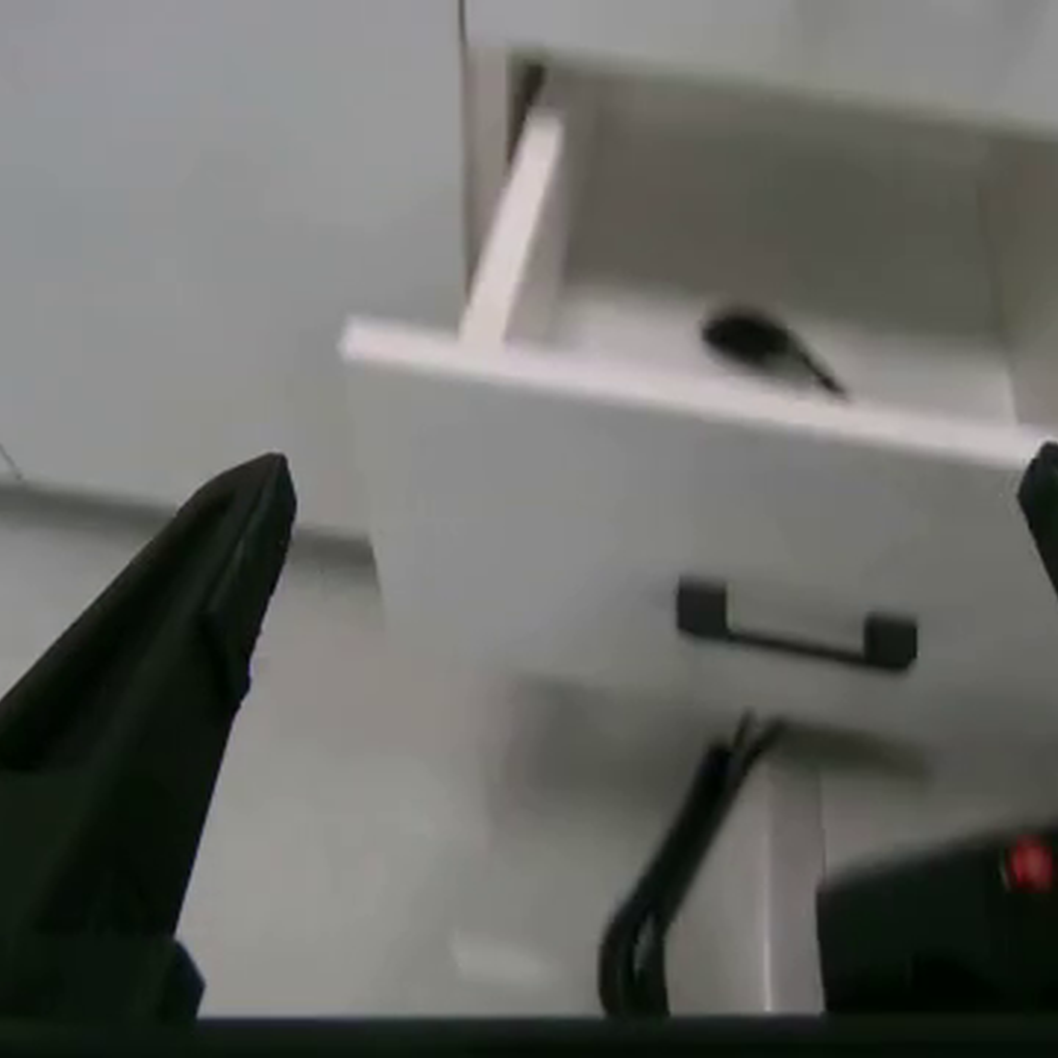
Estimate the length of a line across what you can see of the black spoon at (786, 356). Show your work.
Physical span ≈ 8.7 cm
Opposite edges: (708, 317), (840, 383)
Span in the image = √((840 − 708)² + (383 − 317)²) = 148 px
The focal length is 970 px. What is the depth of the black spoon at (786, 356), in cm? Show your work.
Depth = focal length × physical span ÷ span in the image = 970 × 8.7 ÷ 148 = 57.0 cm
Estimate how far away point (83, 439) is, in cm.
69.2
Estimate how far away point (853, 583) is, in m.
0.395
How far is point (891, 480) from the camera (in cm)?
34.0
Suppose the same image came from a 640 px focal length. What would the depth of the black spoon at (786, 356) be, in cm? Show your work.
Depth = focal length × physical span ÷ span in the image = 640 × 8.7 ÷ 148 = 37.6 cm
